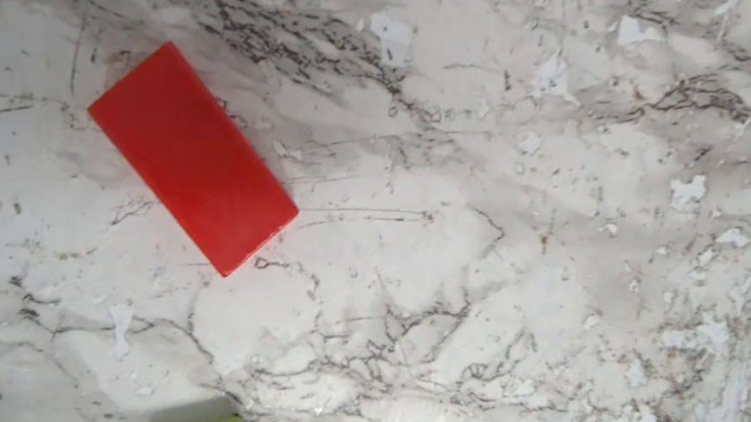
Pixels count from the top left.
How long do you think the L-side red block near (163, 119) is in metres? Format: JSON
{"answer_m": 0.060}
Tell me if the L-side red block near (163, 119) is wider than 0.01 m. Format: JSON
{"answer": true}
